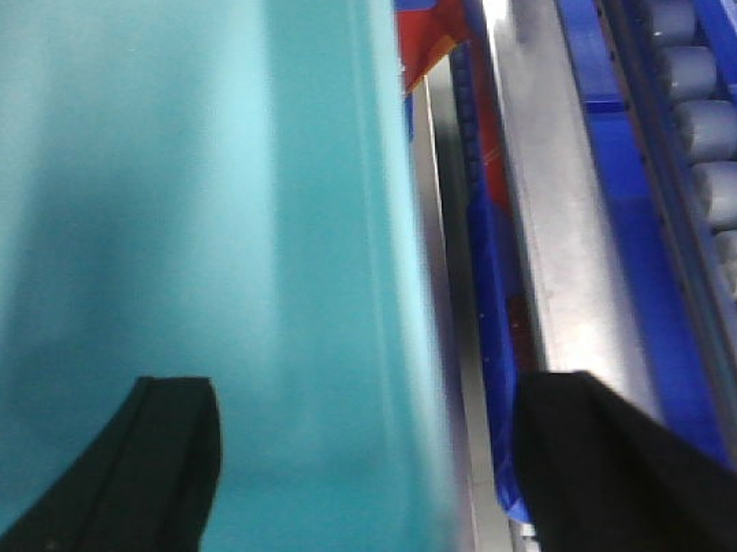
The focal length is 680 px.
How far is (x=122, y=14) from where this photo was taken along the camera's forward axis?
240 mm

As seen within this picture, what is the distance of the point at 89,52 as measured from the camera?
0.773 ft

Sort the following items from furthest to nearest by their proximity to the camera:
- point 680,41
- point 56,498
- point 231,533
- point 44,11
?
1. point 680,41
2. point 44,11
3. point 231,533
4. point 56,498

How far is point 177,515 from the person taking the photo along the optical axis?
86mm

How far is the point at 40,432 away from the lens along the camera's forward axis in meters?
0.21

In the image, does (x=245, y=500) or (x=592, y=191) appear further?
(x=592, y=191)

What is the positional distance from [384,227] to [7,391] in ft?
0.42

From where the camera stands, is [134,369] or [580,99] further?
[580,99]

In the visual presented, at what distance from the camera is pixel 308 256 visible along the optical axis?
8.83 inches

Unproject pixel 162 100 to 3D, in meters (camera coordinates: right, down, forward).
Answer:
(-0.072, -0.061, 0.233)

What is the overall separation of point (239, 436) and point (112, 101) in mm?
122

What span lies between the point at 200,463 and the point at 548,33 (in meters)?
0.27

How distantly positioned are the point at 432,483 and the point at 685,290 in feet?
0.59

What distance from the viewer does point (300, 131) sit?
0.23m

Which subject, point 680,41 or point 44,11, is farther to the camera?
point 680,41

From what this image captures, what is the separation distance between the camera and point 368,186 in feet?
0.75

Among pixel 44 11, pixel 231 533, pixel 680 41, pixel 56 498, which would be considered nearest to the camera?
pixel 56 498

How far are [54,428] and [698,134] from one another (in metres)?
0.30

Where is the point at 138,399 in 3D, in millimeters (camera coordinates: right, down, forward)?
(-34, 18, 102)

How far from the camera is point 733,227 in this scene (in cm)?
30.6

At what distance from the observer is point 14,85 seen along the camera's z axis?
231mm

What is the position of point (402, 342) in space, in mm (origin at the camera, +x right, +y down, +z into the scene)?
(11, 20, 210)

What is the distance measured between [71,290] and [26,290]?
14 mm
